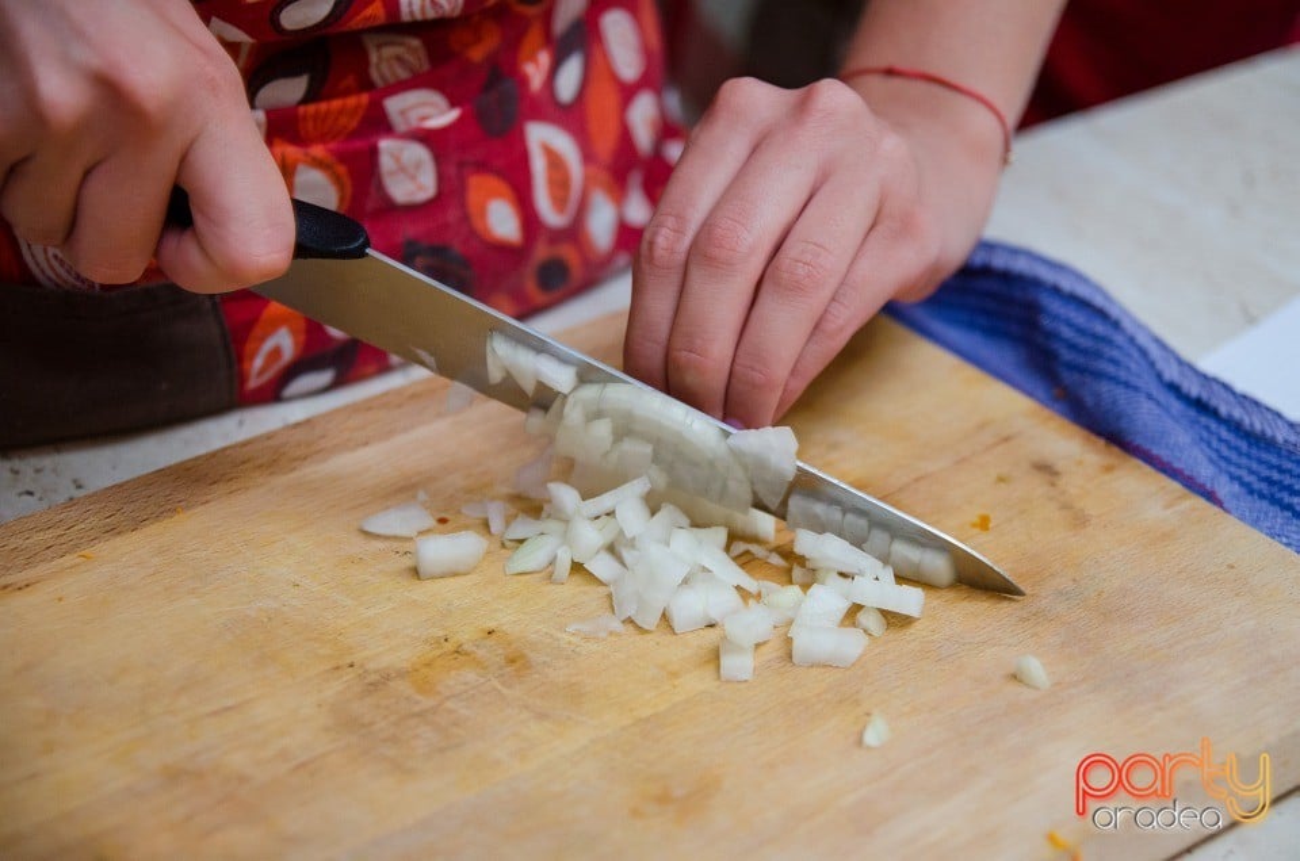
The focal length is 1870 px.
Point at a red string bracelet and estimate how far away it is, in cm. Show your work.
Position in the image: (945, 85)
Endpoints: (848, 69), (1010, 126)
Size in pixels = sqrt((1010 - 848)**2 + (126 - 69)**2) = 172 px
True size ~ 5.1 cm
Distance = focal length * true size / size in pixels = 1870 * 5.1 / 172 = 55.4 cm
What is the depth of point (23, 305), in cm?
47.3
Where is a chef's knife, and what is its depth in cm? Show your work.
Position in the image: (461, 358)
Endpoints: (298, 260), (1019, 590)
Size in pixels = sqrt((1019 - 298)**2 + (590 - 260)**2) = 793 px
True size ~ 19.3 cm
Distance = focal length * true size / size in pixels = 1870 * 19.3 / 793 = 45.5 cm
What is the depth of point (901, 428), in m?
0.51
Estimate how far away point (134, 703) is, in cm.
41.8
